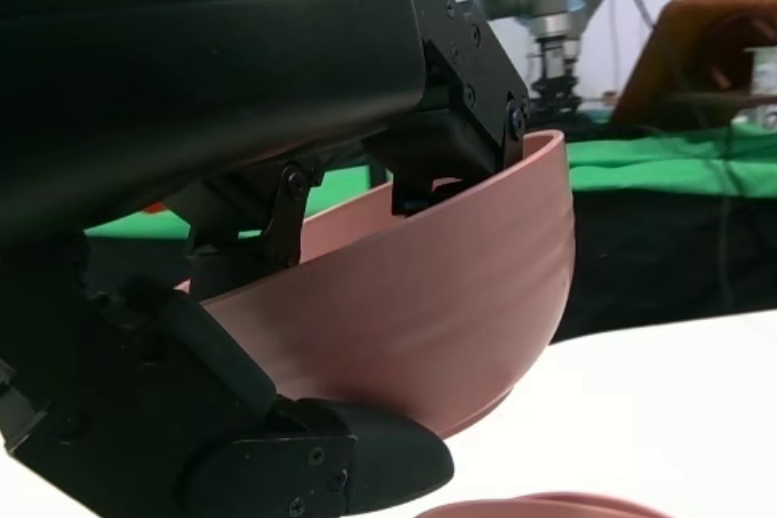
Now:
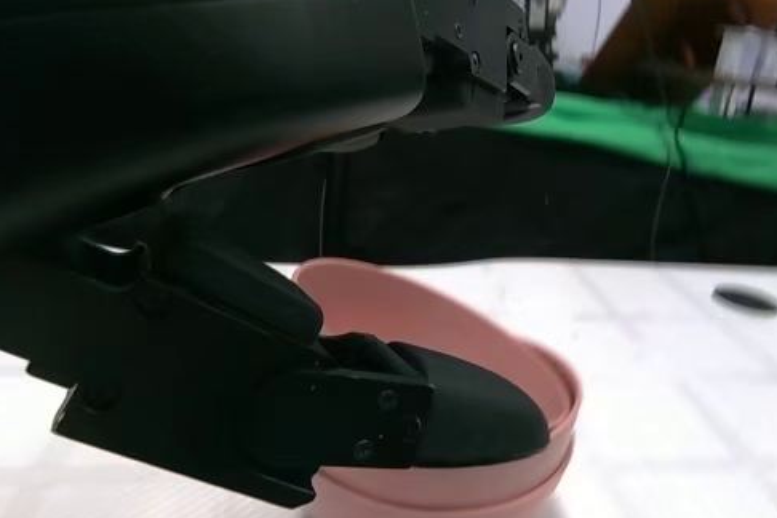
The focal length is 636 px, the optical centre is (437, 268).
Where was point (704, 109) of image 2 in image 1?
[748, 129]
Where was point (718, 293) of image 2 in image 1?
out of view
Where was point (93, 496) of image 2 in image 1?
out of view
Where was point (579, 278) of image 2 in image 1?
[660, 343]
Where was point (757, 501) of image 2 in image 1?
out of view
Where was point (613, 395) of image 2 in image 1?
[736, 488]
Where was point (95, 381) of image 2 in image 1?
on the gripper
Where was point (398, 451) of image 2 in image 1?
on the gripper
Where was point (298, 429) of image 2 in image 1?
on the gripper
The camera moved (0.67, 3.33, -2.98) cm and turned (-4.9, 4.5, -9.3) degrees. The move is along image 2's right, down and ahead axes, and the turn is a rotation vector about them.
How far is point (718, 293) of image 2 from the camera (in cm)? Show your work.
In image 1: out of view, so can't triangulate
Depth by eye ≈ 57.3 cm
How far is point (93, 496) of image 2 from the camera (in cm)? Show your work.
In image 1: out of view, so can't triangulate
Depth by eye ≈ 26.5 cm
